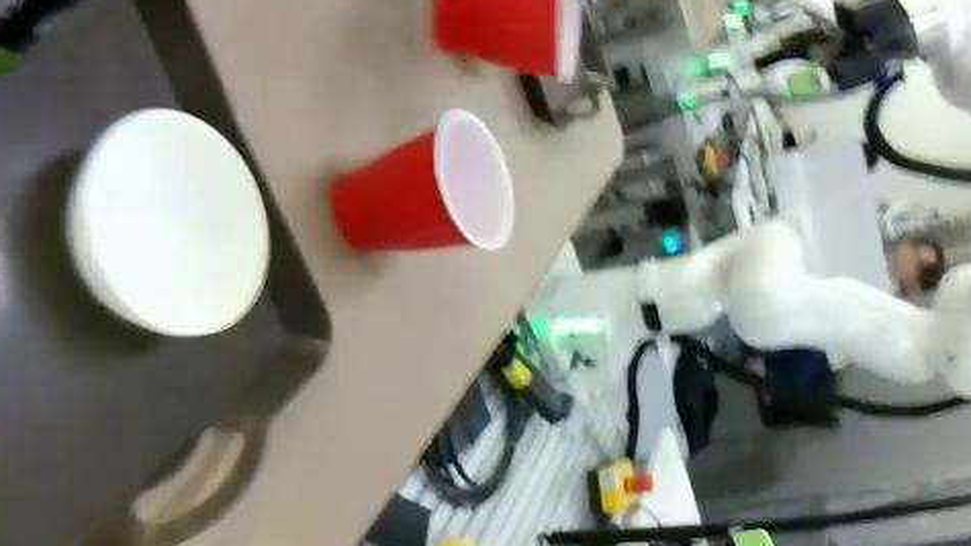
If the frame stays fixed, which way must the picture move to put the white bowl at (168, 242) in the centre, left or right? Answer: right
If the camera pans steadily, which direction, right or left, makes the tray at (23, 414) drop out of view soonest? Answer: right
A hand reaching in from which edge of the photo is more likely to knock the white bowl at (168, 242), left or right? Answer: left
